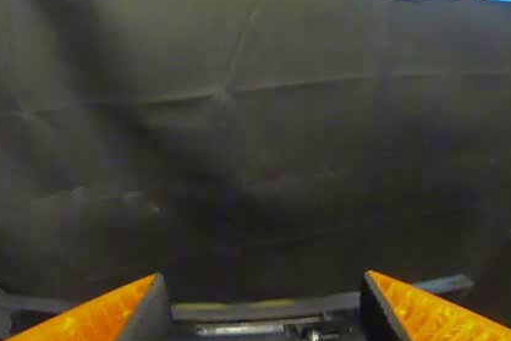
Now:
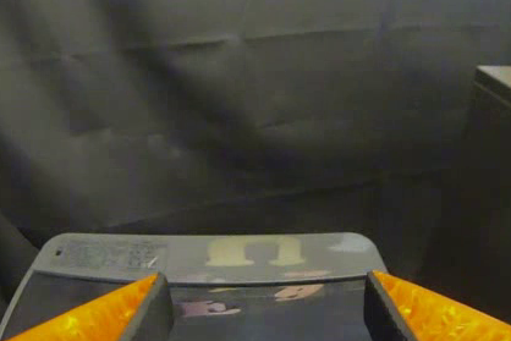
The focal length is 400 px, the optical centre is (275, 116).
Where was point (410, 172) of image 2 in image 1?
[395, 220]
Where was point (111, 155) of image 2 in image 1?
[84, 215]
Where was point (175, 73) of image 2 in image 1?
[152, 130]
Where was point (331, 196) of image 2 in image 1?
[314, 245]
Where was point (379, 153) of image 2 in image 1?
[366, 204]
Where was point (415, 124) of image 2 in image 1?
[405, 175]
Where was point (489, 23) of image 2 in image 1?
[493, 71]
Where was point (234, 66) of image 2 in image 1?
[218, 121]
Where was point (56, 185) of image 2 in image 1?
[27, 246]
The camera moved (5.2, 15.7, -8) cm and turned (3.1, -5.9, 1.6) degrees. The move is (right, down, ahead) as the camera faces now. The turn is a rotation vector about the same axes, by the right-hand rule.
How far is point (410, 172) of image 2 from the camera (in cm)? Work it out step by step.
In image 1: (395, 220)
Lens distortion: too large to triangulate
Depth by eye ≈ 88.2 cm
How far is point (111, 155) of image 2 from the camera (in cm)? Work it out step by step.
In image 1: (84, 215)
Lens distortion: too large to triangulate
Depth by eye ≈ 72.9 cm
